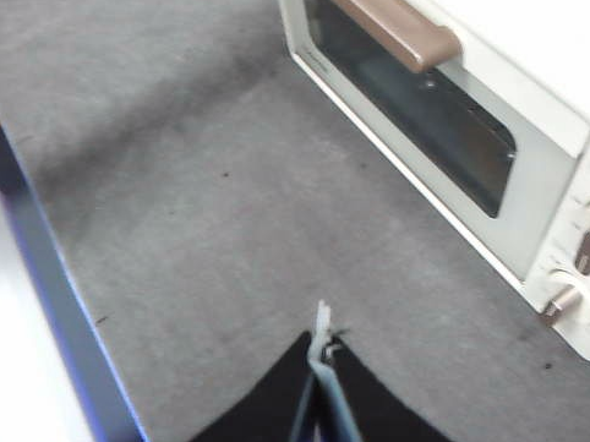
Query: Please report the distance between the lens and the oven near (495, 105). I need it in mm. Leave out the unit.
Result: 275
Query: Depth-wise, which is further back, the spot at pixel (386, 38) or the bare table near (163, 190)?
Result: bare table near (163, 190)
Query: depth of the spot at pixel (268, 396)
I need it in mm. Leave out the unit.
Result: 95
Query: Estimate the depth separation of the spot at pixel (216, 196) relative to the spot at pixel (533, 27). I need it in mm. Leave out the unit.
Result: 235
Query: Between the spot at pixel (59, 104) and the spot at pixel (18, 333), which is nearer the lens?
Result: spot at pixel (18, 333)
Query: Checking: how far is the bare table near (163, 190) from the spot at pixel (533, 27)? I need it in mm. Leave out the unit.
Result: 339
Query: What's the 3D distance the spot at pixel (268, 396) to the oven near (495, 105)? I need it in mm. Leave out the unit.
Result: 226
